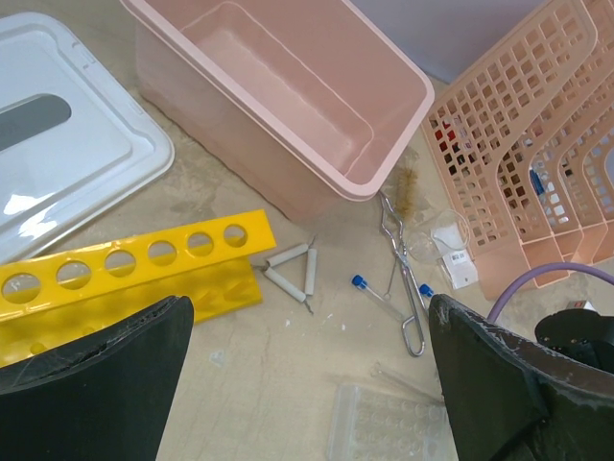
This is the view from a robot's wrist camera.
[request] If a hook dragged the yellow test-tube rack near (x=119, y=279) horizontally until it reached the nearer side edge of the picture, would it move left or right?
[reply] Left.
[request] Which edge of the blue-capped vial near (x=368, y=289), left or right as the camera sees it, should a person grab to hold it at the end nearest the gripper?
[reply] Left.
